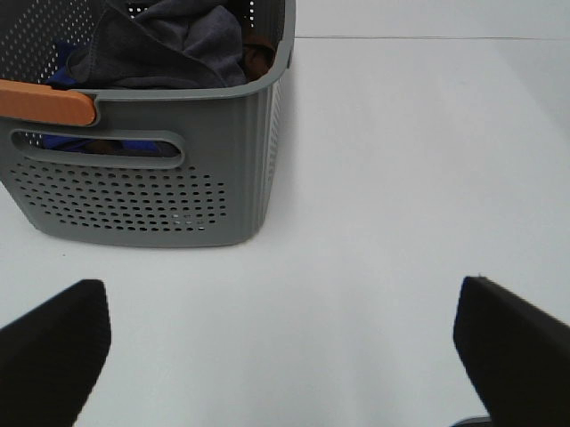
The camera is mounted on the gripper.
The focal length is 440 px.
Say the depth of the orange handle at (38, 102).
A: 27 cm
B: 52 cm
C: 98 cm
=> A
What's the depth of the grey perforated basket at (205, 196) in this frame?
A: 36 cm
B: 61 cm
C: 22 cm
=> A
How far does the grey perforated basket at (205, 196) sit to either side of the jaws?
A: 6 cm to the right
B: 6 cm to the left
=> B
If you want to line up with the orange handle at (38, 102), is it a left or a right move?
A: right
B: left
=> B
